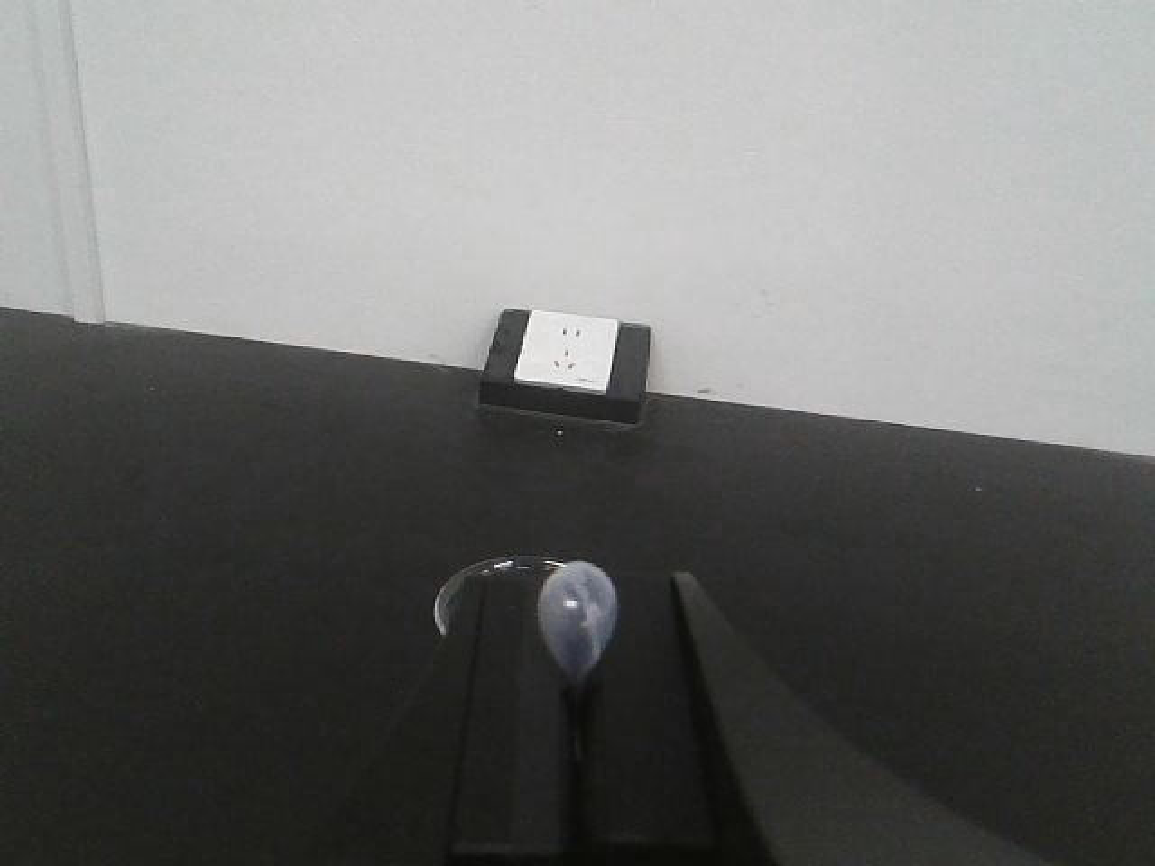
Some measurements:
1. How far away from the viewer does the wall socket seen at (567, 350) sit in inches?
approximately 31.8 in
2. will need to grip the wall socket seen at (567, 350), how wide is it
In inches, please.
approximately 3.3 in
